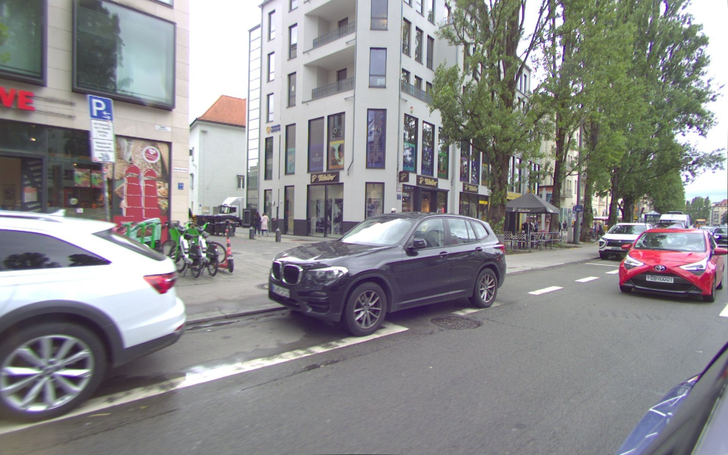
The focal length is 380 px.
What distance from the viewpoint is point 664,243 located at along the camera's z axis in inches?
375

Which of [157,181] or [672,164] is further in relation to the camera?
[672,164]

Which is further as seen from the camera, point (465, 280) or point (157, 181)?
point (157, 181)

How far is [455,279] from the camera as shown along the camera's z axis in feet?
20.2

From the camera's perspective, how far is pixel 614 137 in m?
22.5

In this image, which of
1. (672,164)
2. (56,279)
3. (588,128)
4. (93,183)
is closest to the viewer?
(56,279)

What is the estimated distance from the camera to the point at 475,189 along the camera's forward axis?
3034 centimetres

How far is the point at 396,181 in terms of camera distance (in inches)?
898

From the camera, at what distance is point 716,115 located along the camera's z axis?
3795 cm

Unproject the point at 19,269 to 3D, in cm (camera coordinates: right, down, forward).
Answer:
(-250, 33, 278)

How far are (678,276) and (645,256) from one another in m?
0.70

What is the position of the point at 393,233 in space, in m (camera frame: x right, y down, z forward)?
(0.68, 0.21, 7.50)

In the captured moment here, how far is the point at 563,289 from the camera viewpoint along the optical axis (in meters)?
8.58

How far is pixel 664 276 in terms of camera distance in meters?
7.76

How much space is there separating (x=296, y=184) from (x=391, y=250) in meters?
22.2

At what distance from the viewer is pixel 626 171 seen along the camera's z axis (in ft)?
115

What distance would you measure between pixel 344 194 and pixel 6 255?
20912 mm

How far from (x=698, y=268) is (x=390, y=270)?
6.70 meters

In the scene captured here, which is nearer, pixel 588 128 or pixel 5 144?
pixel 5 144

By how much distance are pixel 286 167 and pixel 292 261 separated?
918 inches

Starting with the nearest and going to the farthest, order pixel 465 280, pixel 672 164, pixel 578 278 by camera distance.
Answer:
pixel 465 280
pixel 578 278
pixel 672 164

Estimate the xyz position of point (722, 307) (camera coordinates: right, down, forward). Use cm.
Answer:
(660, 148, 684)

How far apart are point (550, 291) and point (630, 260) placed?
75.4 inches
